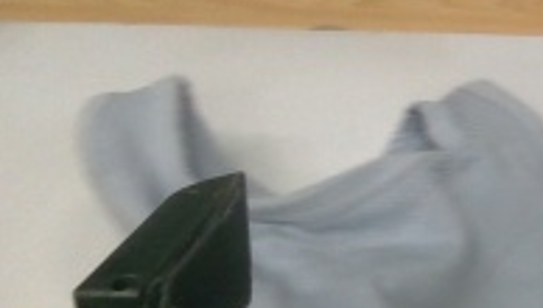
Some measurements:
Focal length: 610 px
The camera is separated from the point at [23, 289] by 328 mm.
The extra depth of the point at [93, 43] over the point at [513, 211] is 221 mm.
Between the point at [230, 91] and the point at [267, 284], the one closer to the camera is the point at [267, 284].
